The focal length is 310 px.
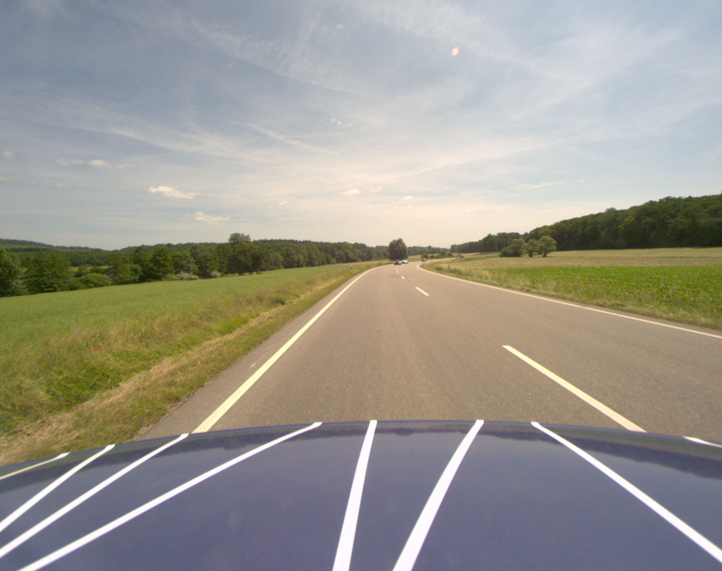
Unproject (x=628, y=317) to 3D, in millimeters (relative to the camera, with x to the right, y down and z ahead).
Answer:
(6968, 831, 7974)

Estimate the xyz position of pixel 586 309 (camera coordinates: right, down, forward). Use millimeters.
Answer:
(6892, 730, 9383)

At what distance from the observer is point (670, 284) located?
21.9 m

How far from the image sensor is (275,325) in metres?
8.57

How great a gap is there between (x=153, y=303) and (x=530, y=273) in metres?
39.4

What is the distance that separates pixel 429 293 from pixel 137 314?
12.8m

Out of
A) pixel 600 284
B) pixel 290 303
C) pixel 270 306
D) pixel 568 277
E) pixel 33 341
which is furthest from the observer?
pixel 568 277

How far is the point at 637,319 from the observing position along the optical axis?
25.3 feet

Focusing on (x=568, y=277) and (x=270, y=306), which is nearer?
(x=270, y=306)

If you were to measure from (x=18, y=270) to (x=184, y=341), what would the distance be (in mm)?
109465

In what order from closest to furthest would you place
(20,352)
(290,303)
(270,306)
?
(20,352) < (270,306) < (290,303)

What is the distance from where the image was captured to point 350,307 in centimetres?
1101

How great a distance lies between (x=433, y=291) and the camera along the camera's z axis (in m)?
15.7

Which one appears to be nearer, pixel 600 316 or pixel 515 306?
pixel 600 316

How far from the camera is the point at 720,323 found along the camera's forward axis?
7561mm

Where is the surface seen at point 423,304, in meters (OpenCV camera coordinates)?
(2.31, 0.68, 11.51)

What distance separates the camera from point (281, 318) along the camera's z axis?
31.2ft

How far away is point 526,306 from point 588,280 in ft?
74.8

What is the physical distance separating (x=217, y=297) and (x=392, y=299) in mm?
11604

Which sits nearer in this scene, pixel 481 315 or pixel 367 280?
pixel 481 315

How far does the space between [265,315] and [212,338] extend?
3619 millimetres

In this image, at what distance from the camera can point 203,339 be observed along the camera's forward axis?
8372 mm

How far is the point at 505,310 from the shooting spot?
32.2ft
